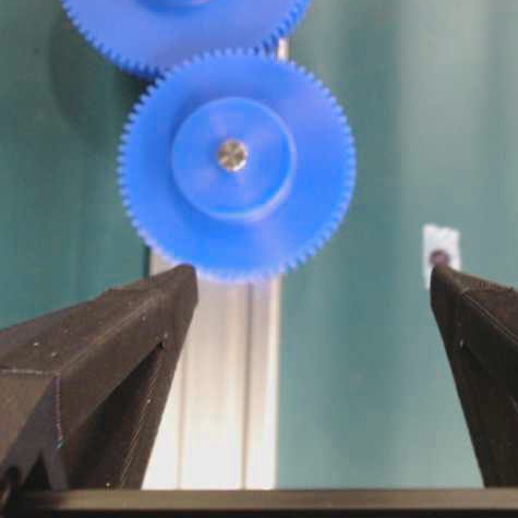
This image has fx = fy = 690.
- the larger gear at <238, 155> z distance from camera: 0.271 m
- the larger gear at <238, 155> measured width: 0.098 m
